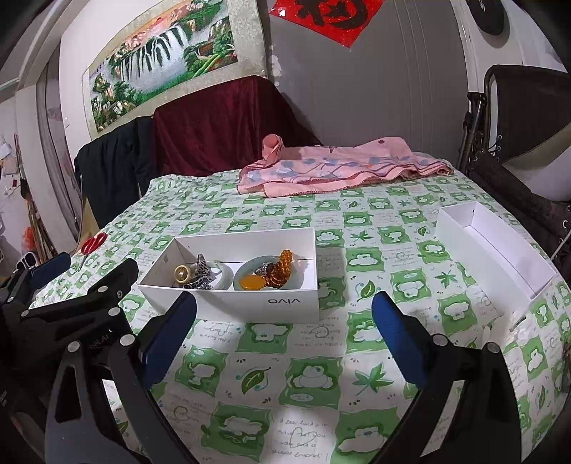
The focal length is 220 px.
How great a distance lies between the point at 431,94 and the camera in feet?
1.776

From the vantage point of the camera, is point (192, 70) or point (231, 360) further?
point (192, 70)

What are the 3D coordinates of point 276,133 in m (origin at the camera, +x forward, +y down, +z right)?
(0.615, -0.304, -0.021)

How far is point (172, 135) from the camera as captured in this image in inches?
24.66

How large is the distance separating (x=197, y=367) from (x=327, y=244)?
8.28 inches

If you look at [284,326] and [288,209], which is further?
[288,209]

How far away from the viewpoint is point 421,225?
0.924ft

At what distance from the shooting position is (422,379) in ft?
0.156

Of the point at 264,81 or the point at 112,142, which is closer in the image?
the point at 264,81

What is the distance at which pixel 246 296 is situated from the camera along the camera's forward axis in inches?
6.87

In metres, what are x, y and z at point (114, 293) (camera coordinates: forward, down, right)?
(0.099, 0.035, -0.101)

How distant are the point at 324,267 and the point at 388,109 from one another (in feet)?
2.289

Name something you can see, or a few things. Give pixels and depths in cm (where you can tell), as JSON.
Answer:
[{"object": "amber bead string", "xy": [280, 268]}, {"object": "orange stone", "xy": [252, 282], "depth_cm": 22.9}, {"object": "white box", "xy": [228, 309], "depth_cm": 18.7}, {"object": "gold ring", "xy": [183, 274]}, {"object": "pink cloth", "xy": [335, 171], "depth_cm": 45.7}]

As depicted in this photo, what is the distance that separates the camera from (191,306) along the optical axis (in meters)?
0.091

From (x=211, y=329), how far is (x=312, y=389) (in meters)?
0.112

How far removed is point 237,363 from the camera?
6.27 inches

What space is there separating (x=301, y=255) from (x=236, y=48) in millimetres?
780

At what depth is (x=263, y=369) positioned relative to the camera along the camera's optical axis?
0.153 meters
